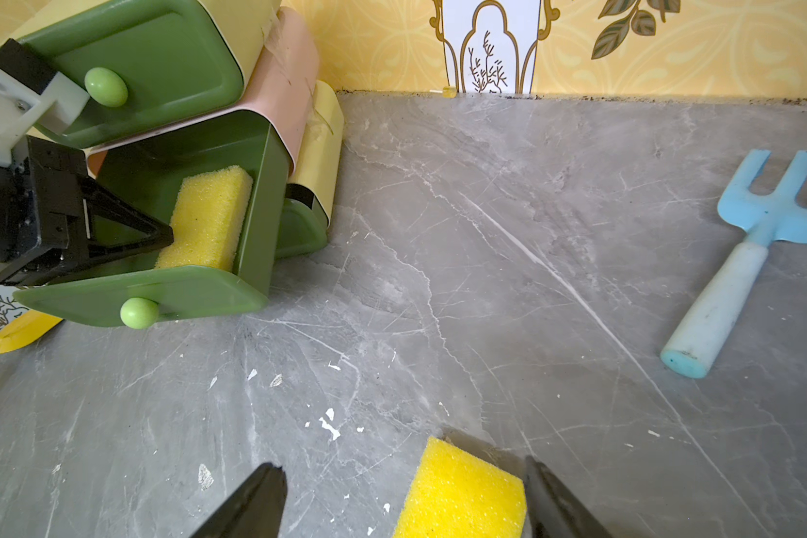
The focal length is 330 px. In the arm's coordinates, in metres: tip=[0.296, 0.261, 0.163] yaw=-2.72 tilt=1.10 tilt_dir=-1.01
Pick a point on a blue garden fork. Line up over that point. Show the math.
Blue garden fork: at (750, 252)
Going straight down, the gripper lands at: (453, 514)
Gap right in the picture ≈ 0.224 m
Gap up in the picture ≈ 0.144 m
Picture right, in the arm's axes = (cos(yaw), sin(yaw)) = (cos(-2.72), sin(-2.72)) = (-0.912, -0.409)
Picture up, in the arm's axes = (-sin(yaw), cos(yaw)) = (0.409, -0.912)
Move = gap right · picture right + gap up · picture up = 0.224 · (-0.912, -0.409) + 0.144 · (0.409, -0.912) = (-0.145, -0.223) m
Goal = tip + move = (0.296, 0.261) + (-0.145, -0.223) = (0.151, 0.038) m
Length of the move = √((-0.145)² + (-0.223)²) = 0.266 m
Already lined up (within 0.02 m)? 0.266 ≥ 0.02, so no
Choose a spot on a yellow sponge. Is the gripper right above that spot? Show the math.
Yellow sponge: at (211, 216)
Going straight down, the gripper lands at: (453, 514)
Gap right in the picture ≈ -0.167 m
Gap up in the picture ≈ 0.189 m
Picture right, in the arm's axes = (cos(yaw), sin(yaw)) = (cos(-2.72), sin(-2.72)) = (-0.912, -0.409)
Picture up, in the arm's axes = (-sin(yaw), cos(yaw)) = (0.409, -0.912)
Move = gap right · picture right + gap up · picture up = -0.167 · (-0.912, -0.409) + 0.189 · (0.409, -0.912) = (0.230, -0.104) m
Goal = tip + move = (0.296, 0.261) + (0.230, -0.104) = (0.526, 0.157) m
Length of the move = √(0.230² + (-0.104)²) = 0.252 m
Lined up (within 0.02 m)? 0.252 ≥ 0.02, so no
